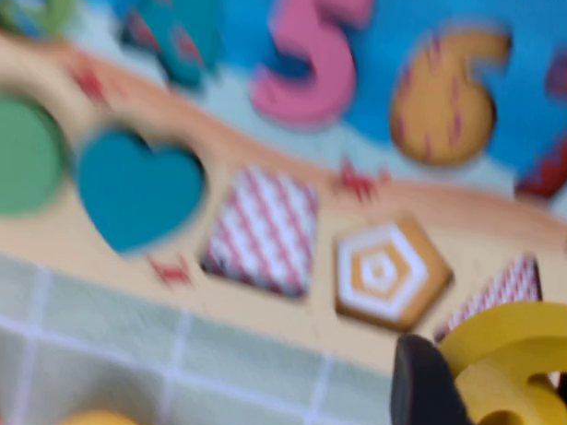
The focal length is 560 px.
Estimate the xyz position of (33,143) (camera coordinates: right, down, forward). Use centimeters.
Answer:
(-7.2, -2.0, 16.1)

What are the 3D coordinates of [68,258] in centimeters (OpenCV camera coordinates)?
(-6.5, 1.4, 16.8)

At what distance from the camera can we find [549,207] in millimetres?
163

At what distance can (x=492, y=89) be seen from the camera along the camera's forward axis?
6.20 inches

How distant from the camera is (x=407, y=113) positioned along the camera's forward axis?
160mm

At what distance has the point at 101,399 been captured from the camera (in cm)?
18.3

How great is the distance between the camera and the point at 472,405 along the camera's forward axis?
4.44 inches

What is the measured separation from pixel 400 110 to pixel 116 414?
133 millimetres

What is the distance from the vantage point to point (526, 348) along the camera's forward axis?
11.0 cm

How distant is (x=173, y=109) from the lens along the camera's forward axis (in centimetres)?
16.2

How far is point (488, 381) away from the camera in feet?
0.368

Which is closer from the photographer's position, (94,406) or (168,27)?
(168,27)

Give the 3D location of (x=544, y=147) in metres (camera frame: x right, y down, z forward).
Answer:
(0.073, -0.018, 0.160)

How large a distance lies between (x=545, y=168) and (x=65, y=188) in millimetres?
138

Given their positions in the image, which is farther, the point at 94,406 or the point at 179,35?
the point at 94,406

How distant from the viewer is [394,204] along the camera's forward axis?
0.164m

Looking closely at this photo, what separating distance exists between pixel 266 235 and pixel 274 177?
1.8 cm

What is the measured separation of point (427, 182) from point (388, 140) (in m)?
0.017

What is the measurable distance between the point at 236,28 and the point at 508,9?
0.241 feet

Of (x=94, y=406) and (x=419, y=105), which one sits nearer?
(x=419, y=105)

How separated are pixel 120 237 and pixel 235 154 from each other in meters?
0.042
